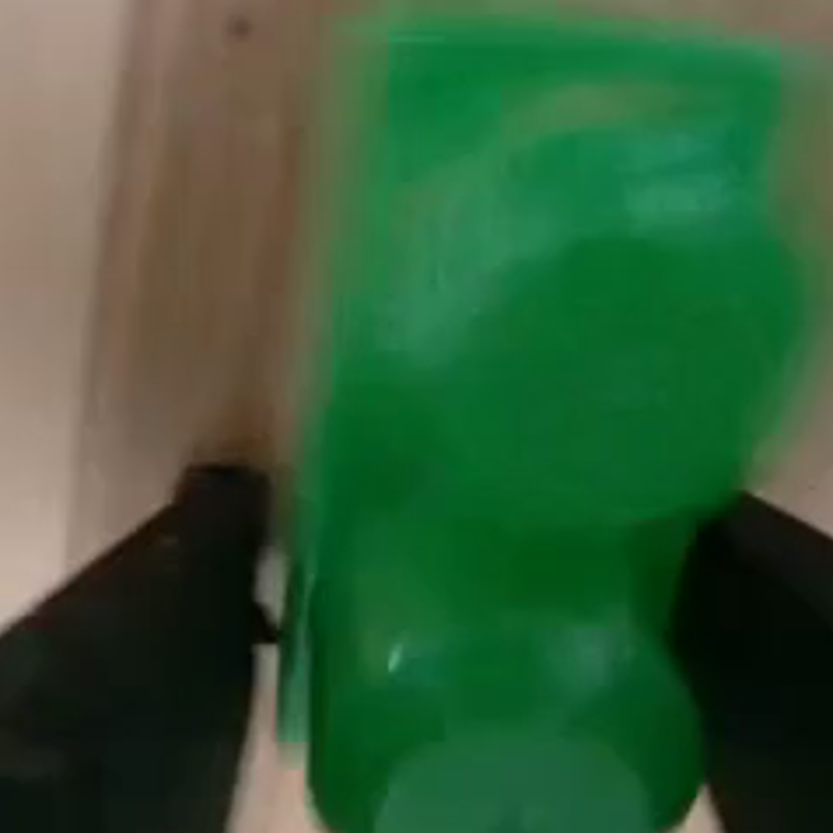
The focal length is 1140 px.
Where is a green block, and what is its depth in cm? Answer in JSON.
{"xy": [544, 435], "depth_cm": 7.9}
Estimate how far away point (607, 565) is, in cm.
8.2
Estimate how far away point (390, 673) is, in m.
0.077
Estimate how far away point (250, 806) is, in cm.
12.1
